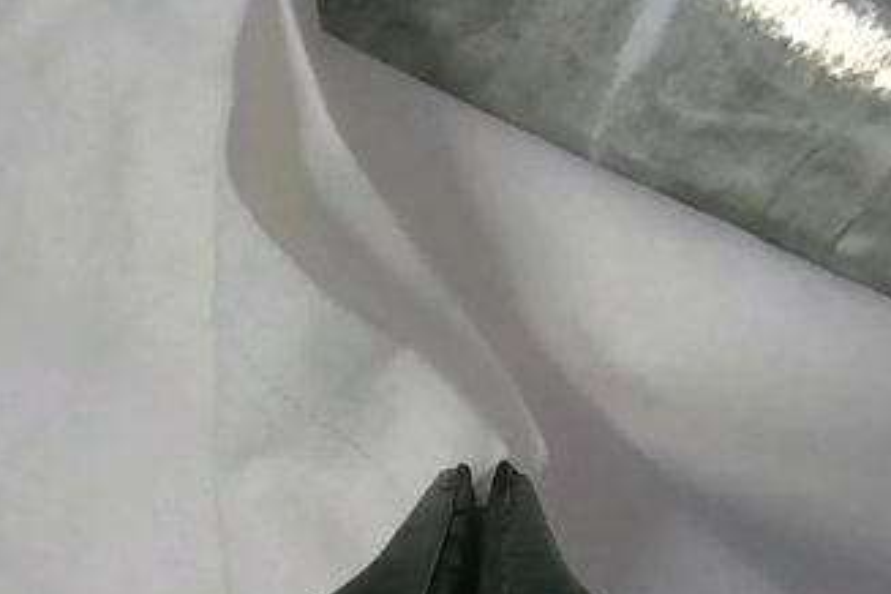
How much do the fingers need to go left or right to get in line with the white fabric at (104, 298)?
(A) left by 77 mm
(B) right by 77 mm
A
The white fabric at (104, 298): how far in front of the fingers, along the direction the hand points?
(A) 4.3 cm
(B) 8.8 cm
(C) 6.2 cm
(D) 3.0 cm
C
